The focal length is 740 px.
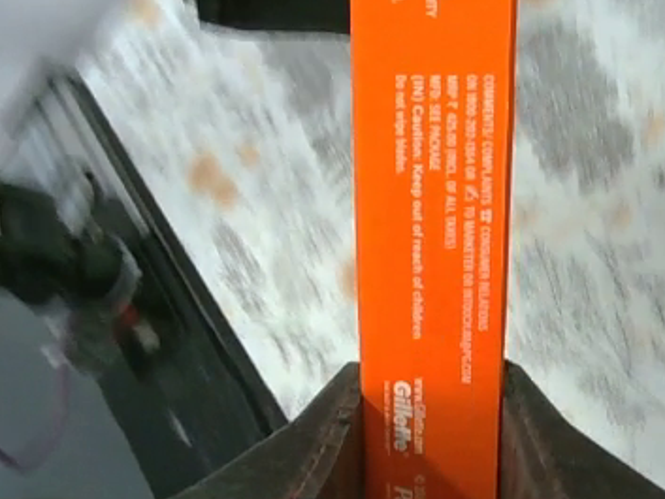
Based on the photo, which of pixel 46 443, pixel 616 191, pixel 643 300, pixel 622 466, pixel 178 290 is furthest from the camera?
pixel 46 443

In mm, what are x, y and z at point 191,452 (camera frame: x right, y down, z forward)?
(-111, 163, 606)

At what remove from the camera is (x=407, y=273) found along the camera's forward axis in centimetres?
11.3

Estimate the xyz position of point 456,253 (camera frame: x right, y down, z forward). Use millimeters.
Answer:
(19, 1, 111)

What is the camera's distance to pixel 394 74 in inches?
4.19

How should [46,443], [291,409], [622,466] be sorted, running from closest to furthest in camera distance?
[622,466] → [291,409] → [46,443]

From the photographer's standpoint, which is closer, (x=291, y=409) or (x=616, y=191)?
(x=616, y=191)

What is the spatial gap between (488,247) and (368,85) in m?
0.030

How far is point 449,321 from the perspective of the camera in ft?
0.373

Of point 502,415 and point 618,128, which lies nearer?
point 502,415

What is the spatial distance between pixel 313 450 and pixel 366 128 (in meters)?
0.046

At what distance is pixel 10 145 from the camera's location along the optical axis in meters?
0.909

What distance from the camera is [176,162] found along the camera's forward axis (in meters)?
0.709

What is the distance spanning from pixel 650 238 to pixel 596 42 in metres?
0.139

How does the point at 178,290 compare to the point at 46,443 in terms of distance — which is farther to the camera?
the point at 46,443

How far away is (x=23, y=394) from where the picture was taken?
773 mm

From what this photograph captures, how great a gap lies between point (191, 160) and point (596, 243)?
39.5cm

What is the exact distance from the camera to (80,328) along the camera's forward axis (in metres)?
0.717

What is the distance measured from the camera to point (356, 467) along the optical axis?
4.08 inches

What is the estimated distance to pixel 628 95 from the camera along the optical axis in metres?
0.442

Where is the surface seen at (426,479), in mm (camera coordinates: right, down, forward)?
(16, 38, 121)

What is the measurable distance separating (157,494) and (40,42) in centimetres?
51.7

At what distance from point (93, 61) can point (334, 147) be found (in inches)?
14.99
